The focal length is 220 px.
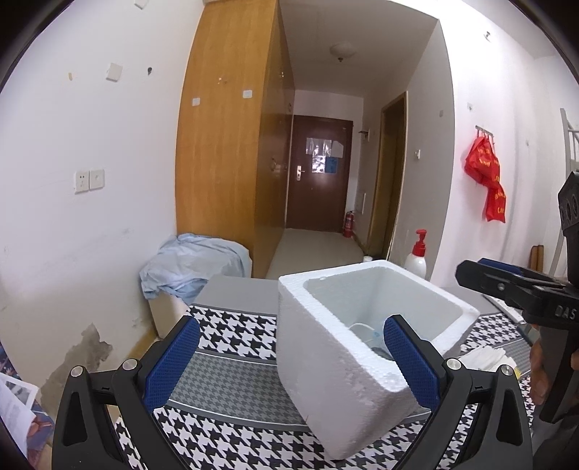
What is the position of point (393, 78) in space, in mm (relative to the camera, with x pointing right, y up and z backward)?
(1212, 2055, -1844)

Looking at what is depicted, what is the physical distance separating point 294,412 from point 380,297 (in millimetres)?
203

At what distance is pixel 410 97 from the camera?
5.082 feet

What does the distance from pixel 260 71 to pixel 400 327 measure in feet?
5.110

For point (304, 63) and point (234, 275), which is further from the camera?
point (304, 63)

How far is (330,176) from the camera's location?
3.694 meters

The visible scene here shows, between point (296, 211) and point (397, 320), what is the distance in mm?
3905

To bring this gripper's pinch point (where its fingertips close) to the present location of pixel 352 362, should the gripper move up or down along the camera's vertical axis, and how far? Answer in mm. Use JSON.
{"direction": "down", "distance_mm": 43}

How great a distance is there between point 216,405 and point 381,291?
28.1 cm

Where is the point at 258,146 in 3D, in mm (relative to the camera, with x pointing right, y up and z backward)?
(-203, 656, -1267)

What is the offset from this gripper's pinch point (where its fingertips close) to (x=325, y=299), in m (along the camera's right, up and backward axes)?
(0.042, -0.025, -0.139)

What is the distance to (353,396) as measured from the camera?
137mm

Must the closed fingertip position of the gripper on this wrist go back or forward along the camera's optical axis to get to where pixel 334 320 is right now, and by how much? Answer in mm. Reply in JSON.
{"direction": "forward", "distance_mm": 47}

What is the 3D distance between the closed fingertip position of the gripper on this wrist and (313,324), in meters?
0.063

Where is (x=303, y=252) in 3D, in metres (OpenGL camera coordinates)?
(0.162, -0.008, -2.952)

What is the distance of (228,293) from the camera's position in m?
0.501

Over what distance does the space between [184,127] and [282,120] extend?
132.2 cm

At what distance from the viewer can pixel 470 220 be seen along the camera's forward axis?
119.5cm

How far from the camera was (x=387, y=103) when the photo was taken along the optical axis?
214.5cm

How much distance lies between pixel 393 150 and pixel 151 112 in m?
2.592

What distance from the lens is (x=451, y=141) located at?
3.529 feet

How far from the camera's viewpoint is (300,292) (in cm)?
22.0

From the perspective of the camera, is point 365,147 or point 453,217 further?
point 365,147

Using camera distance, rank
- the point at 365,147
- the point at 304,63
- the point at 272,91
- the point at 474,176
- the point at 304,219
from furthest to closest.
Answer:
the point at 304,219 > the point at 365,147 > the point at 304,63 > the point at 272,91 > the point at 474,176

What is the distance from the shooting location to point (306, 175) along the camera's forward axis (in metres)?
3.711

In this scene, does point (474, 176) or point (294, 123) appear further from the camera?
point (294, 123)

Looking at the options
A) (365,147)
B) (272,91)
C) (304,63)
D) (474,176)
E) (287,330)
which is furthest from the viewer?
(365,147)
